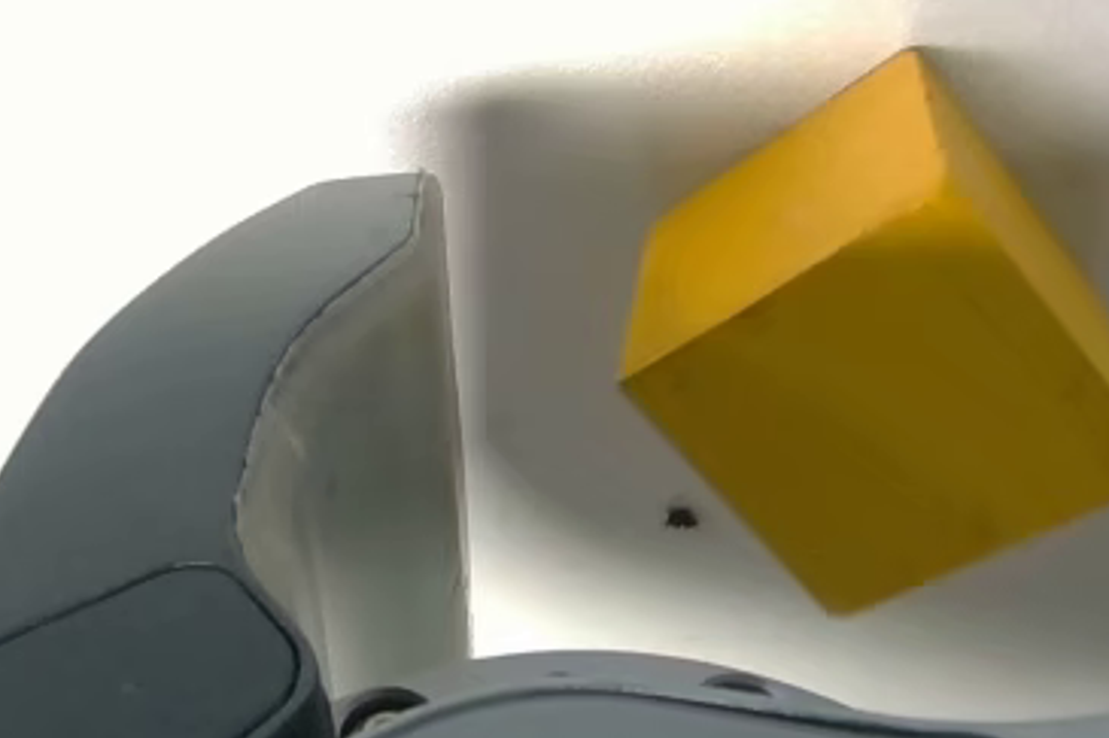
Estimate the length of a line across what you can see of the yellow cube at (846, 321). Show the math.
True size ~ 5.2 cm
Opposite edges: (739, 169), (1004, 547)
Size in pixels = sqrt((1004 - 739)**2 + (547 - 169)**2) = 462 px
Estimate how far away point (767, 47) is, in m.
0.14
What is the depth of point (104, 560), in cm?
7.6
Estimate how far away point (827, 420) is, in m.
0.12
